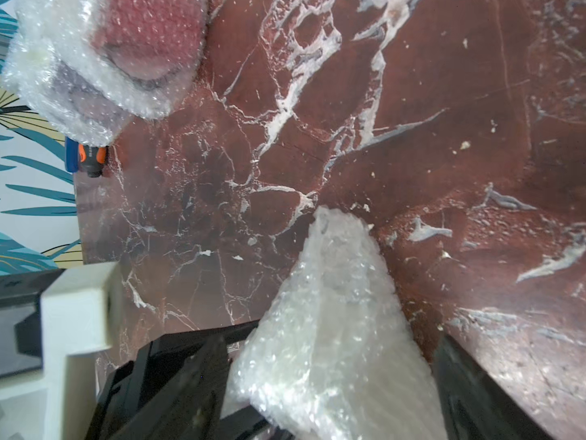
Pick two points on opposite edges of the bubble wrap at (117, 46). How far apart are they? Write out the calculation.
Actual size ≈ 18.5 cm
Edge pixels: (18, 29), (199, 61)
Size in the image = √((199 - 18)² + (61 - 29)²) = 184 px
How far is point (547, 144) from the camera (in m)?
0.131
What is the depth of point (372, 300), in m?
0.129
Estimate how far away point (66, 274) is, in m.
0.122
